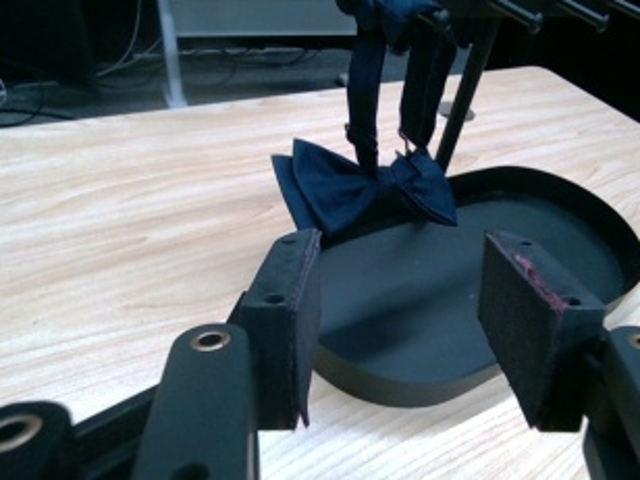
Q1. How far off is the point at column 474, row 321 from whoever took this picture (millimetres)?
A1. 304 mm

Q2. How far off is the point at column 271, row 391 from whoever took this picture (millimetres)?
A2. 77 mm

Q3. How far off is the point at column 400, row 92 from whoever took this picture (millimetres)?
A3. 550 mm

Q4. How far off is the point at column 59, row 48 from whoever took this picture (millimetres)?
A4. 1427 mm

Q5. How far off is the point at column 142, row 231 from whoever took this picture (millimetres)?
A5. 342 mm

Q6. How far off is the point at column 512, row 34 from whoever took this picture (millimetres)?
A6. 1311 mm

